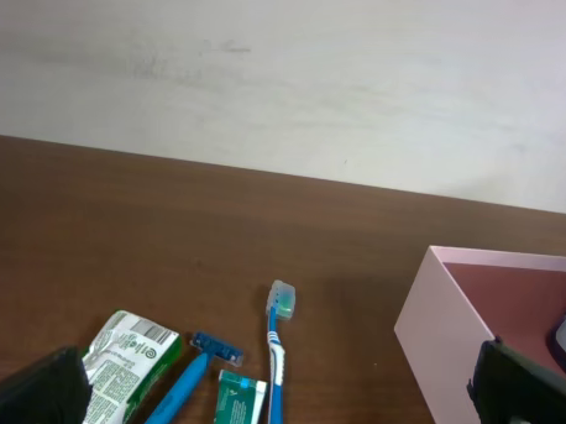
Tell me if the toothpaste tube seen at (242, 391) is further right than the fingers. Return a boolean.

False

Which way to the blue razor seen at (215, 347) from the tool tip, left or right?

I'd say left.

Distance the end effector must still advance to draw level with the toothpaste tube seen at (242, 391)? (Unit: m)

0.12 m in the pointing direction.

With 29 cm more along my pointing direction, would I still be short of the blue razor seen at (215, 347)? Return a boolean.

False

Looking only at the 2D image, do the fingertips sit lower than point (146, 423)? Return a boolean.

False.

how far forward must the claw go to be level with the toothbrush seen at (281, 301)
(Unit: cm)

Around 22 cm to go.

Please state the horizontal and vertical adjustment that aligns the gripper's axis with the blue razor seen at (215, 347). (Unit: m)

In the tool frame, pointing the fingers straight at the blue razor seen at (215, 347) calls for a shift of 0.05 m to the left and 0.14 m down.

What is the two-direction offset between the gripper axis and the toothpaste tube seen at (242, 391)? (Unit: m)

The gripper should go 0.03 m to the left and 0.15 m down.

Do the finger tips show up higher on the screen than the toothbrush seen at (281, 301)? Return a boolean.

False.

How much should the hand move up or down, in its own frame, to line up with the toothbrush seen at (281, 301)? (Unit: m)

The TCP, moving up or down in the gripper's frame to center on the toothbrush seen at (281, 301), needs to go 0.14 m down.

